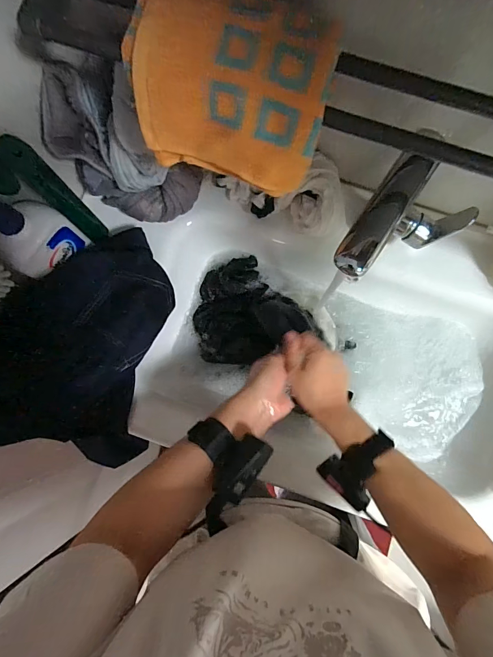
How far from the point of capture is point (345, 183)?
0.532m

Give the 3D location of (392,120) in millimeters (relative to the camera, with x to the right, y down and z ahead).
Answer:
(196, -279, 469)

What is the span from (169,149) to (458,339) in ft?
1.693

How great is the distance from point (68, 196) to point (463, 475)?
674 millimetres

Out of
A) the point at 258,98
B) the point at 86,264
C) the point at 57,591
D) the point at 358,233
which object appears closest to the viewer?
the point at 57,591

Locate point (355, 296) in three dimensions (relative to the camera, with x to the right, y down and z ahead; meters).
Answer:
(0.195, -0.055, 0.613)

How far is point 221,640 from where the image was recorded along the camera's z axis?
20.6 cm

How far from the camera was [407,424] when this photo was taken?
552 mm

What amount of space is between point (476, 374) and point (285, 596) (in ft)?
1.530

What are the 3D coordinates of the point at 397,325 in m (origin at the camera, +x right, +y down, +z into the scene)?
(0.261, -0.004, 0.587)

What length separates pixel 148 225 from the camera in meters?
0.534

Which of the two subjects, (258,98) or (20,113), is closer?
(258,98)

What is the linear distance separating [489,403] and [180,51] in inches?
23.27

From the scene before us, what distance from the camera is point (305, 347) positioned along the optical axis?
0.452m

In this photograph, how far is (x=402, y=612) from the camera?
0.261 meters

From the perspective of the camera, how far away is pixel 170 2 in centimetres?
29.2

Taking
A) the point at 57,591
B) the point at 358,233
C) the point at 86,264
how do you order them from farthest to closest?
the point at 86,264 → the point at 358,233 → the point at 57,591

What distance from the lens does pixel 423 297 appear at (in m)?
0.583

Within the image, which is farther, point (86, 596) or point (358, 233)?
point (358, 233)

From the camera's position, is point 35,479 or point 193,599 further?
point 35,479

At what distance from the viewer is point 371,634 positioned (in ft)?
0.727

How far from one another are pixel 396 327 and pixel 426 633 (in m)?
0.436

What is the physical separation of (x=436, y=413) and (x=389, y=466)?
0.813 ft
